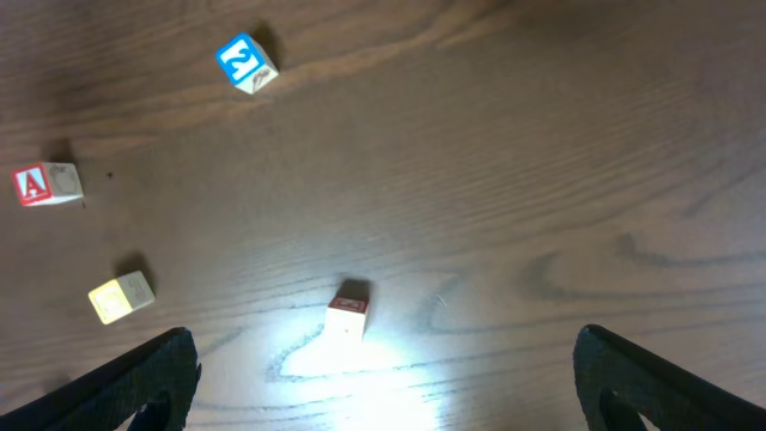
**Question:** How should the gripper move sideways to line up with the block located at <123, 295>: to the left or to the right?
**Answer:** left

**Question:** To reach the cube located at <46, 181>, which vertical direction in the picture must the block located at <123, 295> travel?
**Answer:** up

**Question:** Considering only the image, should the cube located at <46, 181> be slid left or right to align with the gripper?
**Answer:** right

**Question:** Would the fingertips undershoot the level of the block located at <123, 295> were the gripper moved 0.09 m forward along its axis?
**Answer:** Yep

